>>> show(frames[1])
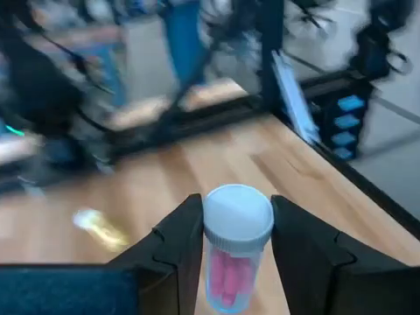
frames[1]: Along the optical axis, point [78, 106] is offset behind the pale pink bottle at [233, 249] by 13.4 inches.
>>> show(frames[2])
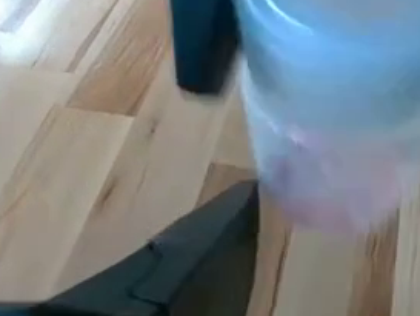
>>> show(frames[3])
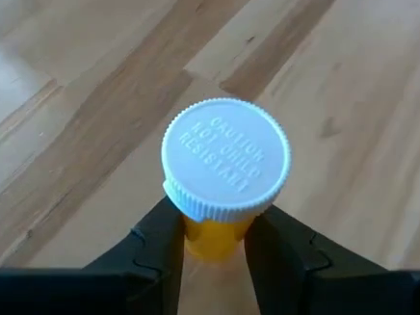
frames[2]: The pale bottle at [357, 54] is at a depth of 2.6 inches.
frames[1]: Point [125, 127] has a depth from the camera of 19.4 inches.
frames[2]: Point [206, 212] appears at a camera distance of 3.6 inches.
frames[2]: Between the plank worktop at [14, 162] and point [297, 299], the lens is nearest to point [297, 299].
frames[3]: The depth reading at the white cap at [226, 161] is 2.5 inches.
